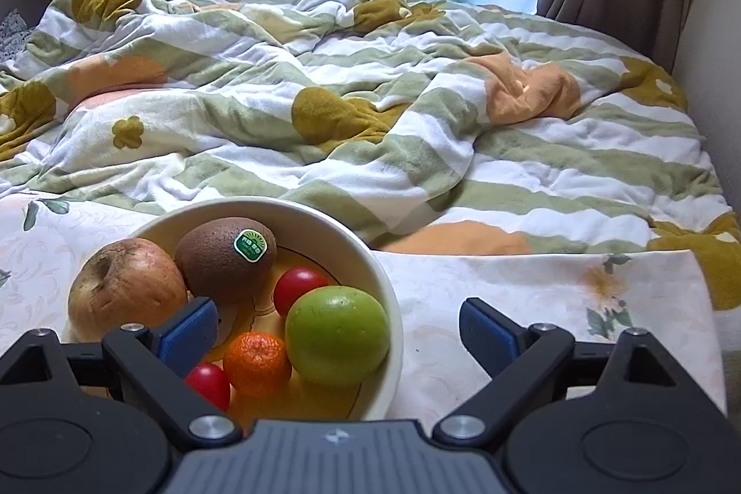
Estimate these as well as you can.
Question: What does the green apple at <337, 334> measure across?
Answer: Around 1.9 inches

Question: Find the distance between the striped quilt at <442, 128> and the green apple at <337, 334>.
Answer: Around 17.9 inches

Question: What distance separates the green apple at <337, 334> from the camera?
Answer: Around 7.5 inches

